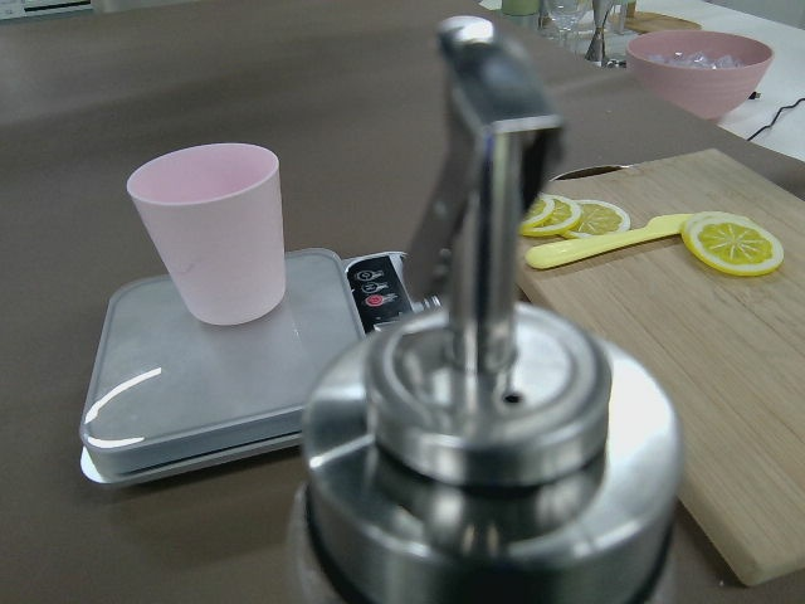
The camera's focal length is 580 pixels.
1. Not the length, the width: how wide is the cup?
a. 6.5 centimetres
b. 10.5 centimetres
a
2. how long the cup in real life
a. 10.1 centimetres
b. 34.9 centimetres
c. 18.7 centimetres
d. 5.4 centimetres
a
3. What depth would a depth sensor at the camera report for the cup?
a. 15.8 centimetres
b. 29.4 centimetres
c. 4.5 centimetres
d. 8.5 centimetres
b
